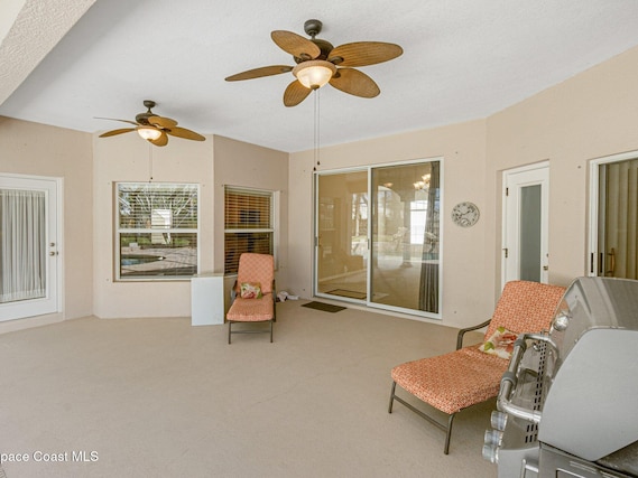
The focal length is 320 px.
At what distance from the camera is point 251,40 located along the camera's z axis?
2.35 metres

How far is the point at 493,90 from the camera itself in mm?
3310

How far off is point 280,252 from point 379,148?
2526 millimetres

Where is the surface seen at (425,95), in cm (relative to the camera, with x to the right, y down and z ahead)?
(111, -151, 342)

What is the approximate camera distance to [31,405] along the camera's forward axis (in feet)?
7.55

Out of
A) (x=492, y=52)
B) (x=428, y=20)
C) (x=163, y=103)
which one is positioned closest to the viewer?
(x=428, y=20)

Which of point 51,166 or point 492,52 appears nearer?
point 492,52

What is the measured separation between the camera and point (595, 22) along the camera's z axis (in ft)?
7.39

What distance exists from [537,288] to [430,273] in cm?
198

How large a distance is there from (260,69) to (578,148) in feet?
9.30

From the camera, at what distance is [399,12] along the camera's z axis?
82.4 inches

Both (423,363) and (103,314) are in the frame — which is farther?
(103,314)

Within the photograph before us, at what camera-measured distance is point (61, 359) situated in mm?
3100

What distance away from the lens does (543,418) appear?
0.92 metres

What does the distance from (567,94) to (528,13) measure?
1.32m

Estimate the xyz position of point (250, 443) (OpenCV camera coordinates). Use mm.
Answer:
(-432, 1284, 1993)

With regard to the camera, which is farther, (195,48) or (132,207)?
(132,207)

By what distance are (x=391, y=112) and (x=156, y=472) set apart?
13.1 feet

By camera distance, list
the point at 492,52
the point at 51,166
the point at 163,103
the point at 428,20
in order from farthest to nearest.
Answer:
1. the point at 51,166
2. the point at 163,103
3. the point at 492,52
4. the point at 428,20

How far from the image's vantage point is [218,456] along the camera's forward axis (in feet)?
6.16

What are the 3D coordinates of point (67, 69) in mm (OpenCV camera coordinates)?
(-2198, -1480, 2706)

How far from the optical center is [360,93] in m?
2.51

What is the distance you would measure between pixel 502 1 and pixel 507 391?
2215 mm
